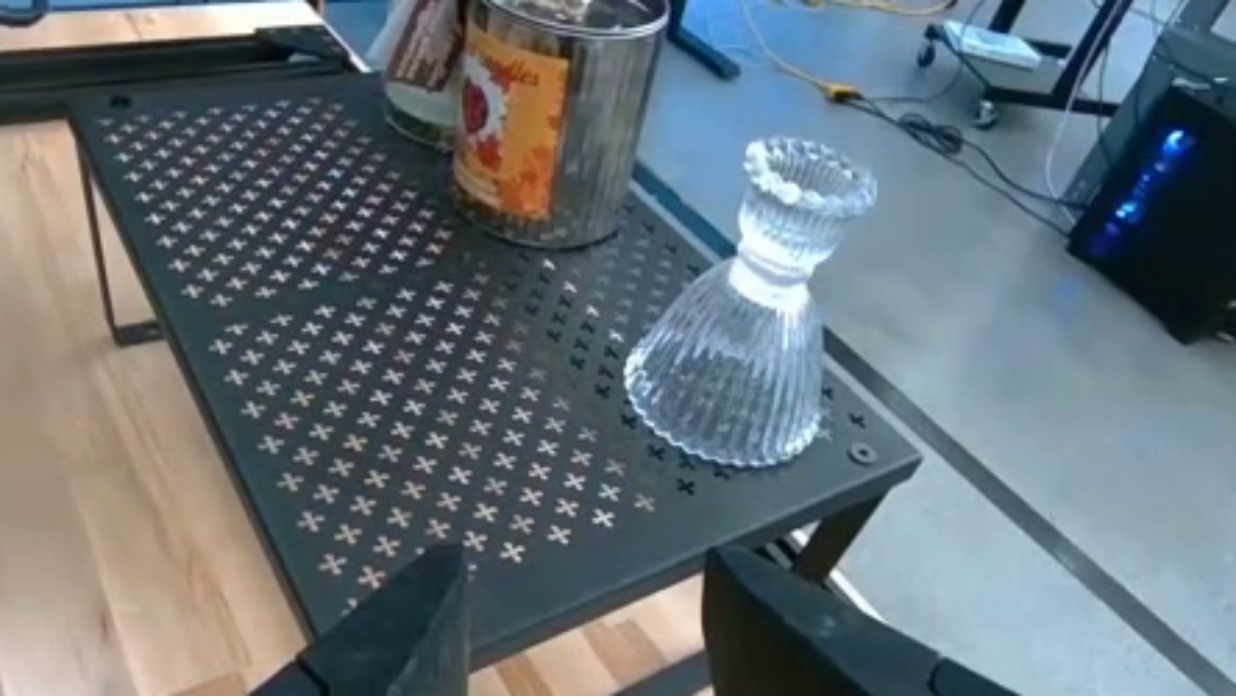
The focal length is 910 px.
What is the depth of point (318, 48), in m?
0.731
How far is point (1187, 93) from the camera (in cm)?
217.2
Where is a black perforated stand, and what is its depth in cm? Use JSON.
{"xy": [402, 349], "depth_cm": 30.9}
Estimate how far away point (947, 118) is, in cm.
302.5
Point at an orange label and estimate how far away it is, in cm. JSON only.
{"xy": [513, 79], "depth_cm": 32.3}
